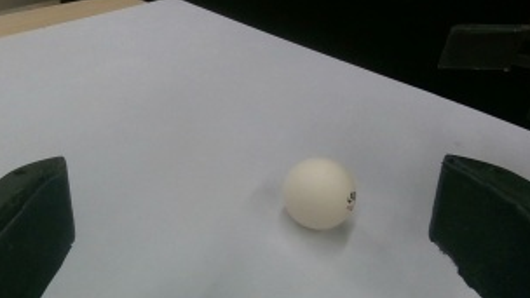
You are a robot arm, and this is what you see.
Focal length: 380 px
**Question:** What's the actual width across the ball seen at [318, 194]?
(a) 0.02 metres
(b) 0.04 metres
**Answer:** b

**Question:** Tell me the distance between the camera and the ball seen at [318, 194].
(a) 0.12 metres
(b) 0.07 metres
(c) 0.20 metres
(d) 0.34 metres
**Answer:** c

